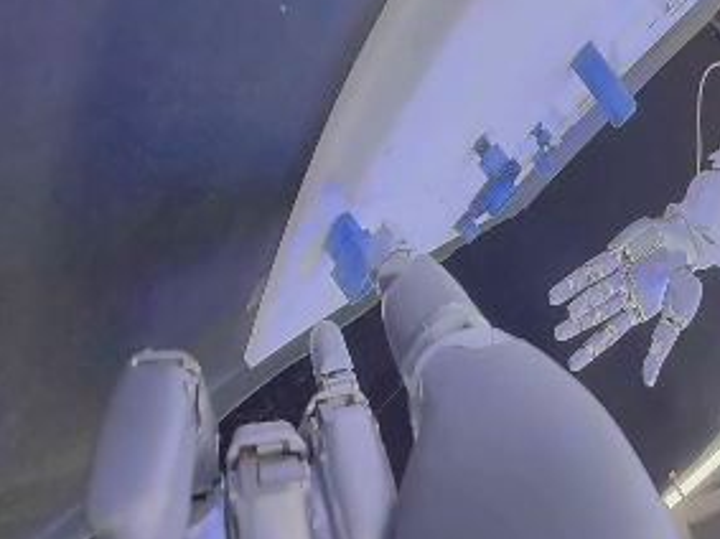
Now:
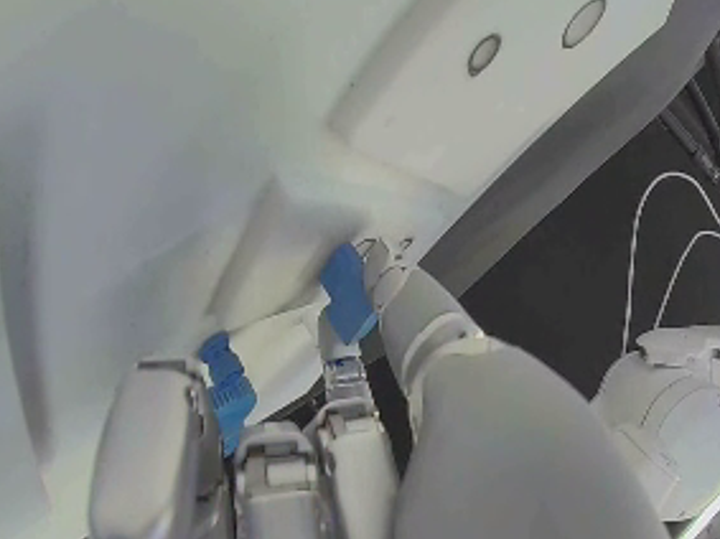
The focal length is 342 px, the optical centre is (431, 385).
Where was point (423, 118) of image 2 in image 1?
[630, 40]
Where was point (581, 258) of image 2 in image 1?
[651, 140]
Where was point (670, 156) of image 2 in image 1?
[719, 52]
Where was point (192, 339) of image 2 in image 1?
[535, 116]
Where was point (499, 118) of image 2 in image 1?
[642, 40]
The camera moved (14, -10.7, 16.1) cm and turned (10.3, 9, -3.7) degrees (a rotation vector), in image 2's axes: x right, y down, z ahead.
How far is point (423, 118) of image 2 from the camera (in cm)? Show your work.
In image 1: (630, 40)
Lens distortion: too large to triangulate
Depth by eye ≈ 9.3 cm
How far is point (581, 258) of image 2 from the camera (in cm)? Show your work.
In image 1: (651, 140)
Lens distortion: too large to triangulate
Depth by eye ≈ 63.8 cm
